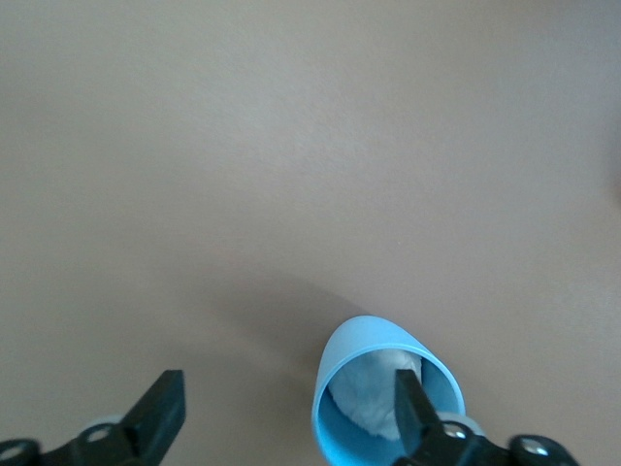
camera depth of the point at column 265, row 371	0.296 m
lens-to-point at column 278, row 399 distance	0.297 m
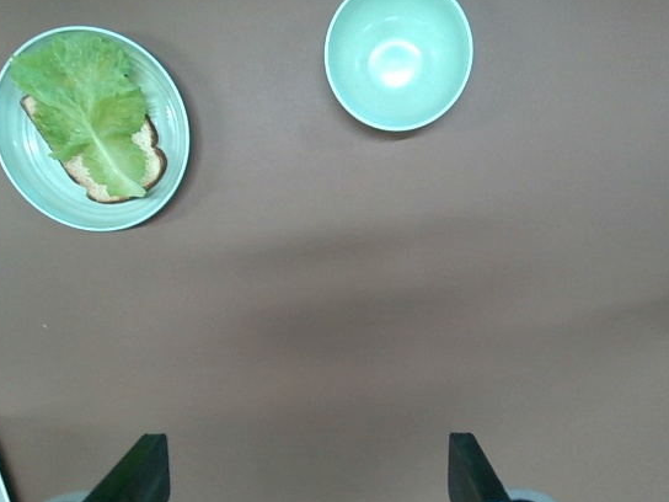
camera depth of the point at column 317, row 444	0.569 m
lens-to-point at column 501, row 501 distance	0.111 m
